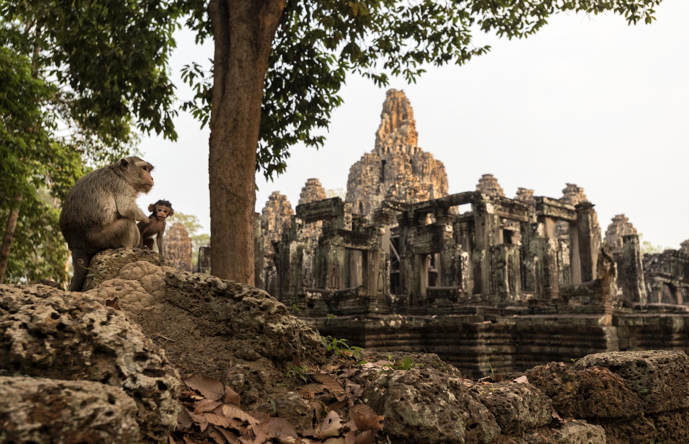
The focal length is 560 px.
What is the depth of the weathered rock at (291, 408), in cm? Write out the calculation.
Edges: (276, 399), (312, 426)
Actual size ≈ 19.5 cm
Size in the image = √((312 - 276)² + (426 - 399)²) = 45 px
Depth = focal length · actual size / size in the image = 560 · 19.5 / 45 = 242.7 cm
